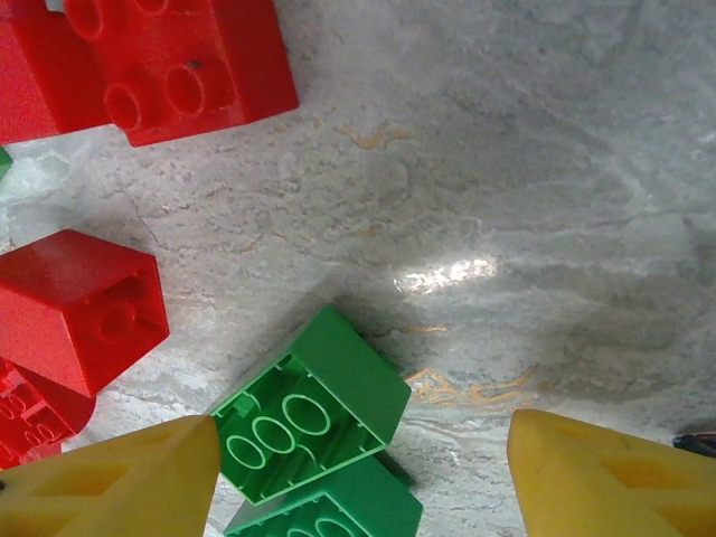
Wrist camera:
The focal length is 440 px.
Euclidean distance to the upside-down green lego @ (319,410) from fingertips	0.02 metres.
